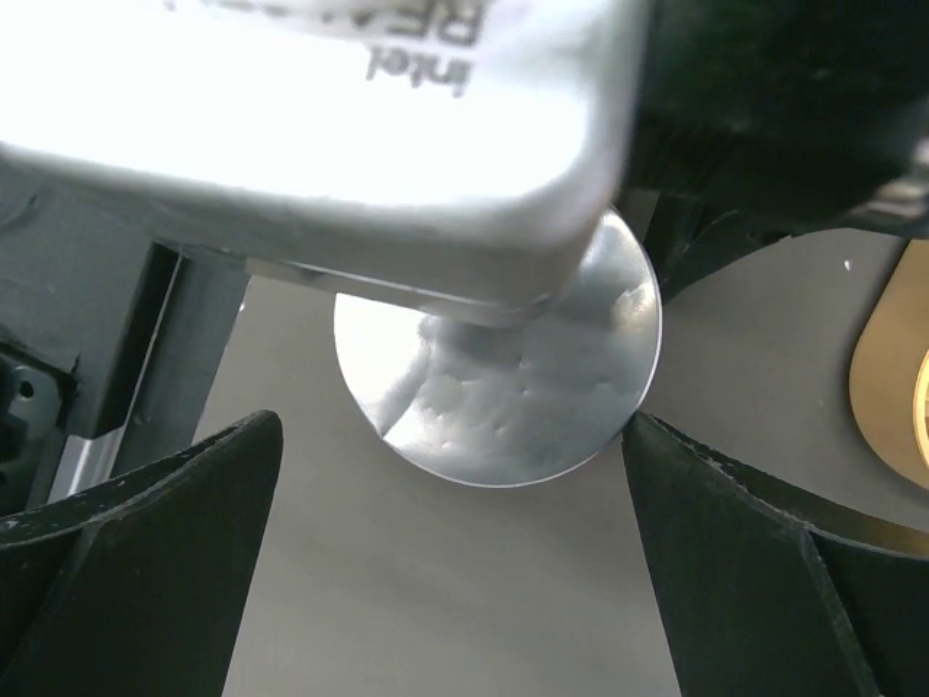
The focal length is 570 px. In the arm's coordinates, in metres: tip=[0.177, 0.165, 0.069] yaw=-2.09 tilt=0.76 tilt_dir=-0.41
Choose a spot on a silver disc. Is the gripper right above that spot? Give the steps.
Silver disc: at (488, 407)
Where the gripper would land: (450, 430)
Error right in the image ≈ 0.010 m
Error up in the image ≈ 0.007 m
Image right, in the arm's axes = (cos(yaw), sin(yaw)) = (cos(-2.09), sin(-2.09)) = (-0.496, -0.868)
Image up, in the arm's axes = (-sin(yaw), cos(yaw)) = (0.868, -0.496)
Move = error right × image right + error up × image up = 0.010 × (-0.496, -0.868) + 0.007 × (0.868, -0.496) = (0.001, -0.012) m
Target = tip + move = (0.177, 0.165) + (0.001, -0.012) = (0.178, 0.153) m
Length of the move = √(0.001² + (-0.012)²) = 0.012 m
Lined up (within 0.02 m)? 0.012 < 0.02, so yes
